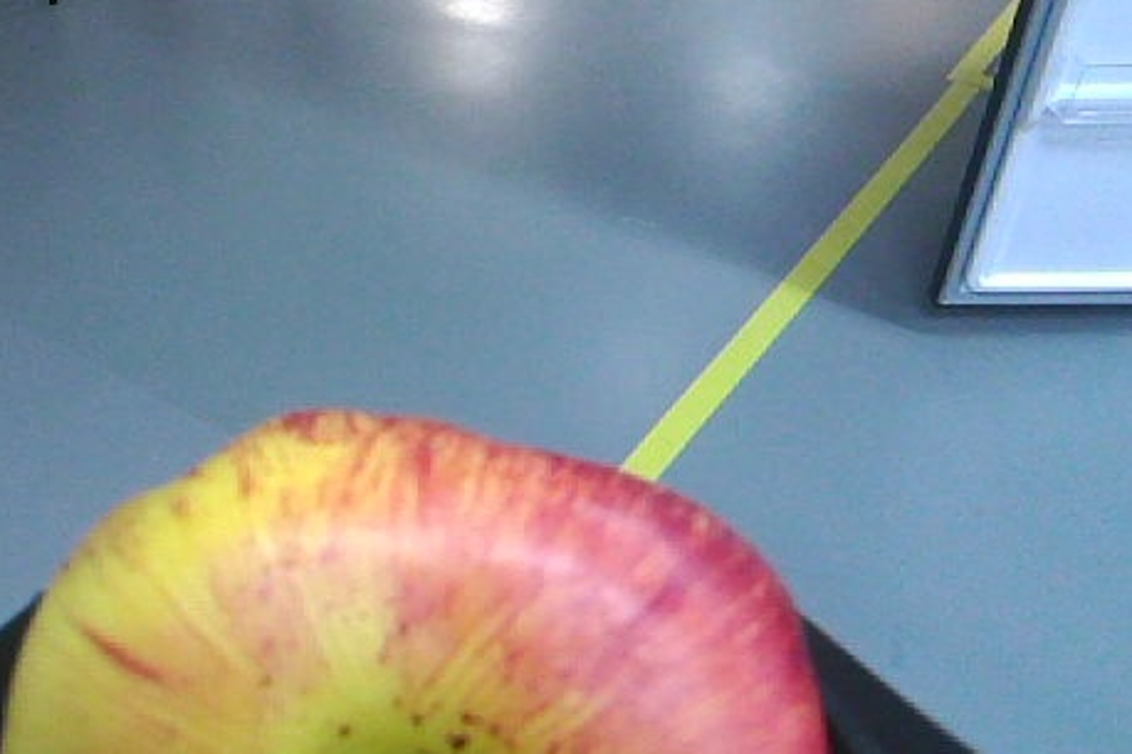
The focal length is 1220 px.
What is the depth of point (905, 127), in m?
2.381
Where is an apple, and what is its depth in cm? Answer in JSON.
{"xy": [406, 713], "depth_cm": 8.5}
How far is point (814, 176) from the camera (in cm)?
226.9
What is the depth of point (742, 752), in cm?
8.5
